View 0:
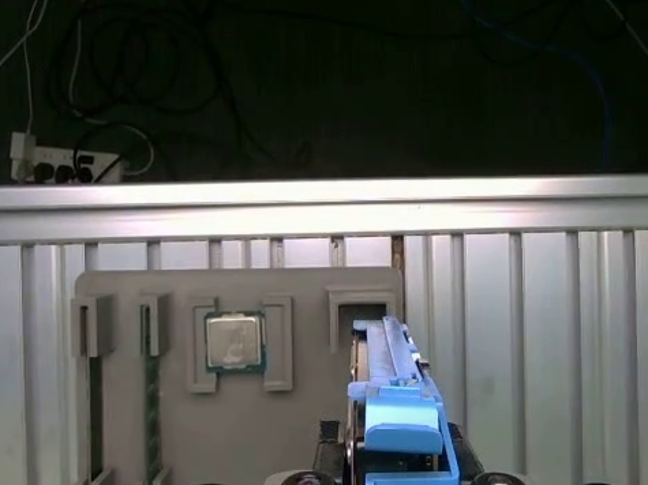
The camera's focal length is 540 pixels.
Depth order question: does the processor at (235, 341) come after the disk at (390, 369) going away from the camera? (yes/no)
Yes

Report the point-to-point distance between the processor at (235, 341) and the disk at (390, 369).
191 millimeters

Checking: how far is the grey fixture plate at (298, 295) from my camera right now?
346 millimeters

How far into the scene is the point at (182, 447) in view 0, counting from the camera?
349 millimeters

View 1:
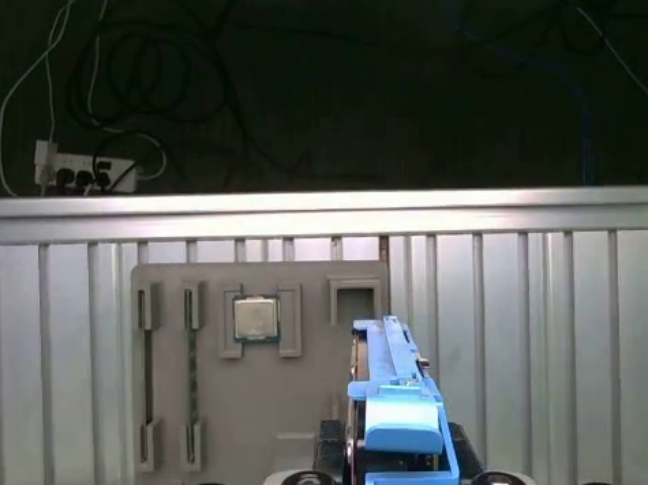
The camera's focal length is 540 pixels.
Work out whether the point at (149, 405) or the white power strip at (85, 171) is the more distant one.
The white power strip at (85, 171)

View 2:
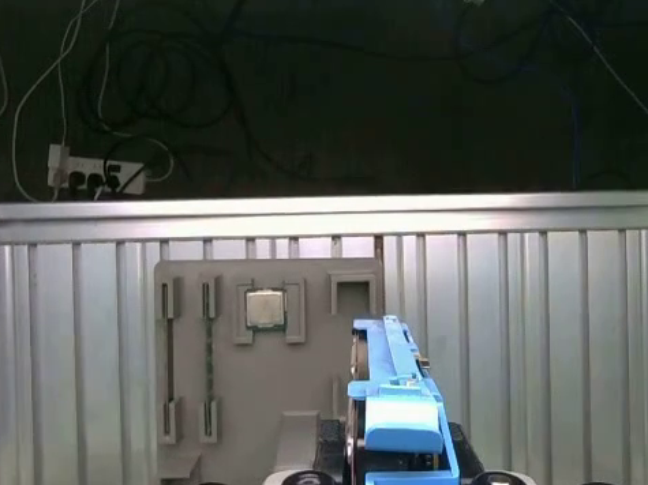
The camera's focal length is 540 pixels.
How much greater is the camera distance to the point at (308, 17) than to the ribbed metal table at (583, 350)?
820 millimeters

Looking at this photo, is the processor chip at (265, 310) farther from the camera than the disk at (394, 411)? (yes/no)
Yes

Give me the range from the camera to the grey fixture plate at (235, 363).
501 millimeters

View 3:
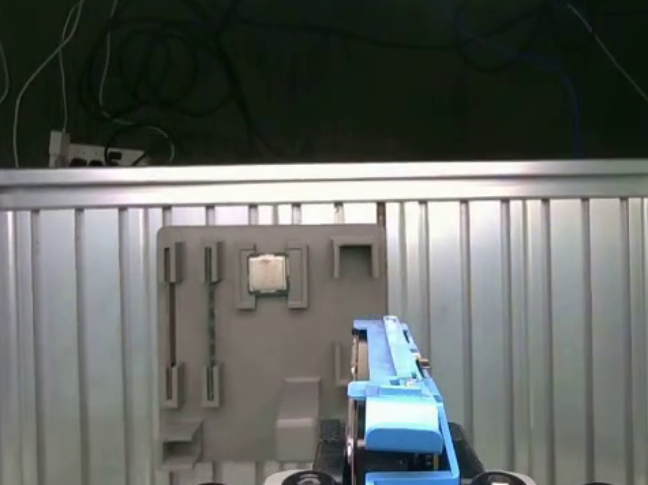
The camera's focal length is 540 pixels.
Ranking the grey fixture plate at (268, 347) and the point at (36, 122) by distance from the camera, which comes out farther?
The point at (36, 122)

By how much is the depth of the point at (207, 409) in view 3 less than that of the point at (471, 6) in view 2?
815 millimeters

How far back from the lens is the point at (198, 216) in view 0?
358 millimeters

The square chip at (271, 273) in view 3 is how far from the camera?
489 millimeters

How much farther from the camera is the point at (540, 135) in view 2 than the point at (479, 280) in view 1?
874 millimeters

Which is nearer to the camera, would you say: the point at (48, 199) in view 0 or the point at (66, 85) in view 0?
The point at (48, 199) in view 0

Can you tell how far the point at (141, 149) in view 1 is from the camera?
1293 millimeters

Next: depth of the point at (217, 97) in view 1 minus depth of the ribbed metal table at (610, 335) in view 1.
834 millimeters

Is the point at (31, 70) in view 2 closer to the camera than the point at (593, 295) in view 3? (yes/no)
No

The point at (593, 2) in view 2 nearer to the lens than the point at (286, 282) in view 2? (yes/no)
No

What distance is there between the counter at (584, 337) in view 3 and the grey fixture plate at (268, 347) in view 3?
305 millimeters

